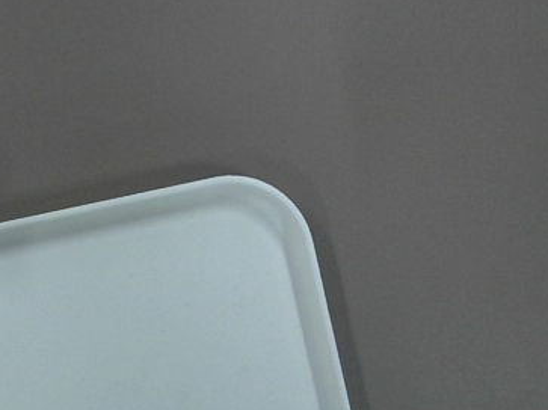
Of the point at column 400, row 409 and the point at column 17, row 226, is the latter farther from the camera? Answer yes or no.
No.

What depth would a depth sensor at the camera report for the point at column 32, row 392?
27.4 centimetres.

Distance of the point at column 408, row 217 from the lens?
31.6 centimetres.

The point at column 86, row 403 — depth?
27.9 centimetres.

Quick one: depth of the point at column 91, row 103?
28.4 centimetres.

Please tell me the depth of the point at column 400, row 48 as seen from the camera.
31.7 centimetres.

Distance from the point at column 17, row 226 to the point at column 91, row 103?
5.8 centimetres.

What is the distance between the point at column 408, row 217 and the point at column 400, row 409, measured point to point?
8.4 centimetres.

